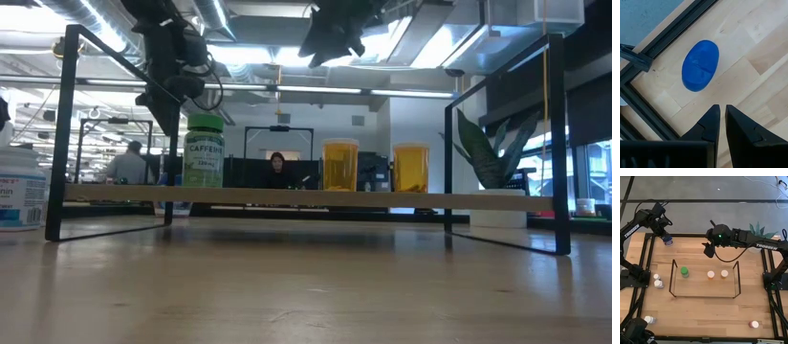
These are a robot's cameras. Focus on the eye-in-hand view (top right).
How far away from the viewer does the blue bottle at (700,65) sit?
0.181 m
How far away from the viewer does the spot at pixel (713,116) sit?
0.082 m
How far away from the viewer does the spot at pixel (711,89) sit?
0.276 m
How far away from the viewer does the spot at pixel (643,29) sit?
1.033 m
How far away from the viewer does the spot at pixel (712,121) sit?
0.075 m
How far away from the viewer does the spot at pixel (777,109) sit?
0.275 m
